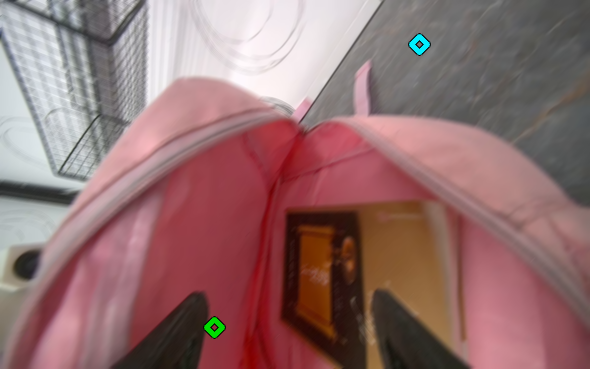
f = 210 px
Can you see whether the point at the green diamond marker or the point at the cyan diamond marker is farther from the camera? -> The point at the cyan diamond marker.
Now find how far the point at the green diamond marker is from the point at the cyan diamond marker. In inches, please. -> Around 14.1 inches.
